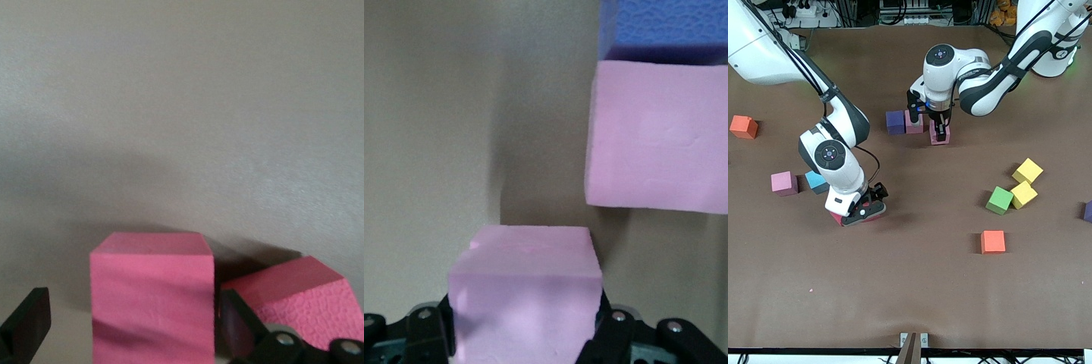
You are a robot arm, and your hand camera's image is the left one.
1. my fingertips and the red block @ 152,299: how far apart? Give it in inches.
Around 1.2 inches, I'd say.
